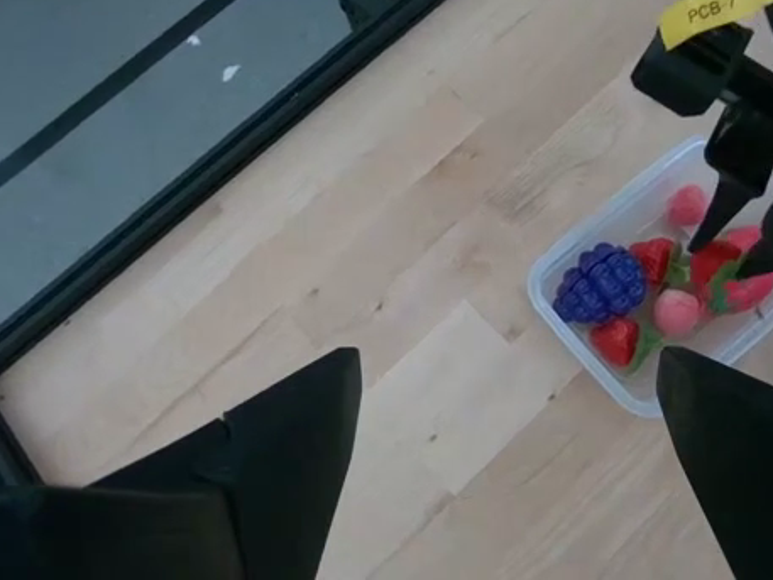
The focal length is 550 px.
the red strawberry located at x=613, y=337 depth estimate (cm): 36
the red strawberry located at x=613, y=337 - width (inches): 1
